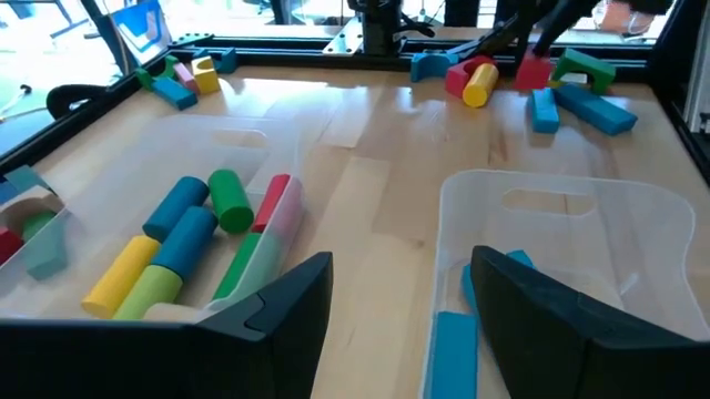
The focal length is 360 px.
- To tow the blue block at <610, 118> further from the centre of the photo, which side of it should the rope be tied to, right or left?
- right
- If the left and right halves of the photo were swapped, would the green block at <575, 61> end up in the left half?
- yes
